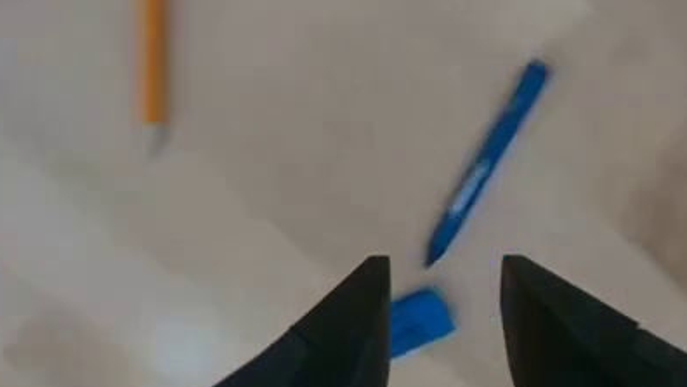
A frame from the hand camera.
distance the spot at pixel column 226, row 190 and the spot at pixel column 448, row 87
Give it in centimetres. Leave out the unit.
9.5

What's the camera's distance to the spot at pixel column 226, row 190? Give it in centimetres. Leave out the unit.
22.6

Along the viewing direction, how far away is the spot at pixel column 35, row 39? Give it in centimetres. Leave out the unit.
21.7

